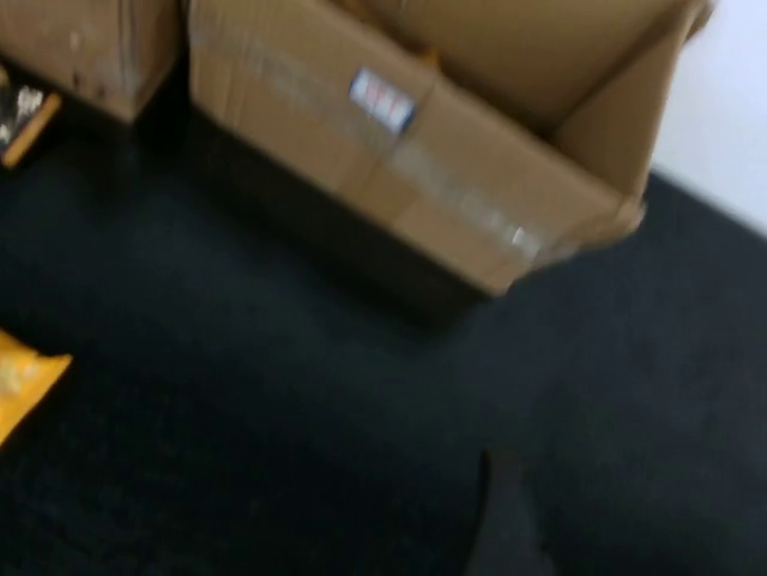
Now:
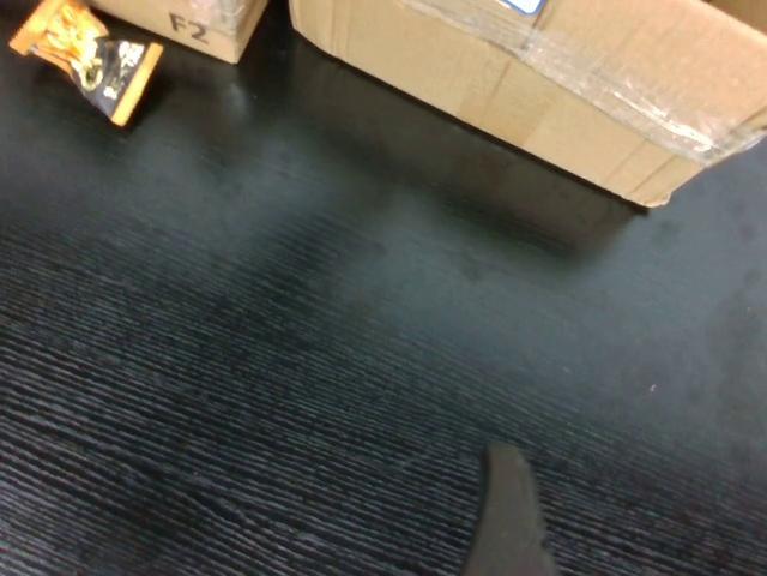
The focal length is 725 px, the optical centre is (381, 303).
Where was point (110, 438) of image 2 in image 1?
out of view
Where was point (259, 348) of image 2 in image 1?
[126, 391]
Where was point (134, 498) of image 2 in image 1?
out of view
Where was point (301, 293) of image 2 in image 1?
[173, 341]
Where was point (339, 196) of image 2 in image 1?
[219, 254]
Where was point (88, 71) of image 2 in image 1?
out of view
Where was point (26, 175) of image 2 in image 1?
out of view
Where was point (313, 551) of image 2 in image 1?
out of view
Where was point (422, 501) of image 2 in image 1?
[267, 544]
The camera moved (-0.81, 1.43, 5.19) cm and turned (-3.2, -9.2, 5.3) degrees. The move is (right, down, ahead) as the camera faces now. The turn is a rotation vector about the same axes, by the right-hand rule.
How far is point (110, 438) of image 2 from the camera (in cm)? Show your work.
Same point in image 1: out of view, so can't triangulate
Depth ≈ 43.9 cm
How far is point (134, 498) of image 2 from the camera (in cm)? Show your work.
Same point in image 1: out of view, so can't triangulate
Depth ≈ 43.3 cm
